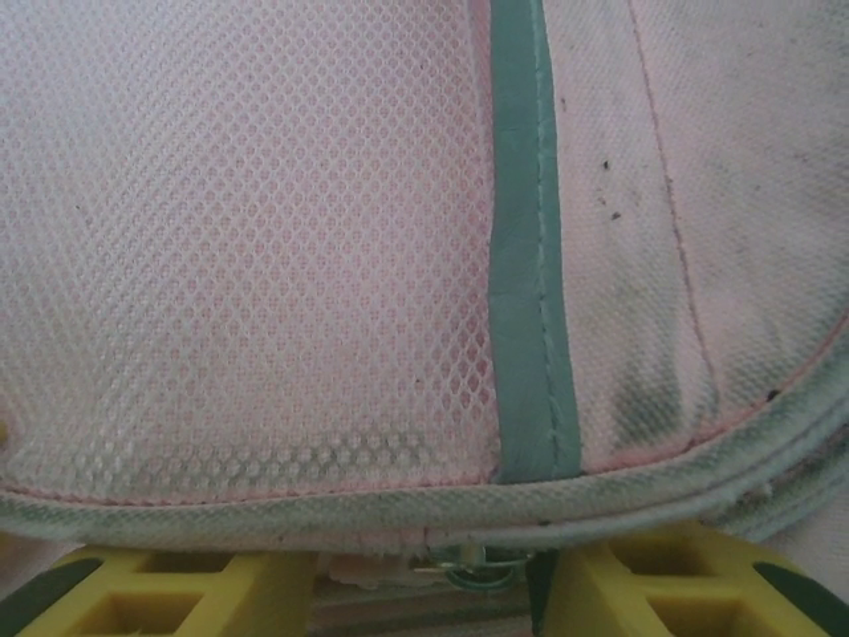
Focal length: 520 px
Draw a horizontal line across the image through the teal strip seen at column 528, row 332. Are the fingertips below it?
yes
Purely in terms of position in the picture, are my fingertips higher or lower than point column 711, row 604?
higher
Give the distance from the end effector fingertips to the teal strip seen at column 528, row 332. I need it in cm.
4.3
